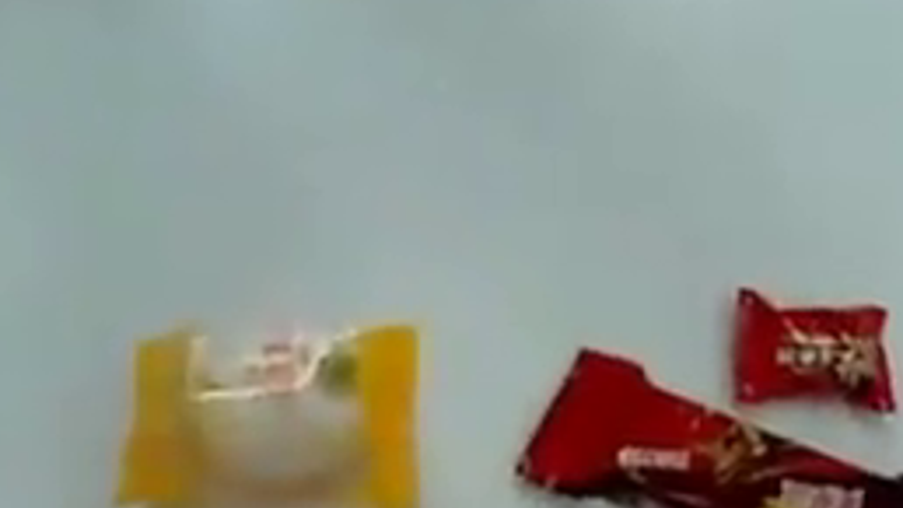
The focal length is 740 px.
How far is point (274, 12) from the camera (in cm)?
26.0
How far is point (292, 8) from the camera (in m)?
0.262
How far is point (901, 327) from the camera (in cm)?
18.5
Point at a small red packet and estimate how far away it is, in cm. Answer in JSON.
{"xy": [813, 348], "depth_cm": 17.0}
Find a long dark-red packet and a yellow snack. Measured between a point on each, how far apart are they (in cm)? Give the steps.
Long dark-red packet: at (628, 443), depth ≈ 15.6 cm
Yellow snack: at (302, 418), depth ≈ 15.4 cm
Difference in the image plane ≈ 7.0 cm
Depth difference = 15.6 − 15.4 = 0.2 cm
Total distance = √(difference in the image plane² + depth difference²) = √(7.0² + 0.2²) = 7.0 cm
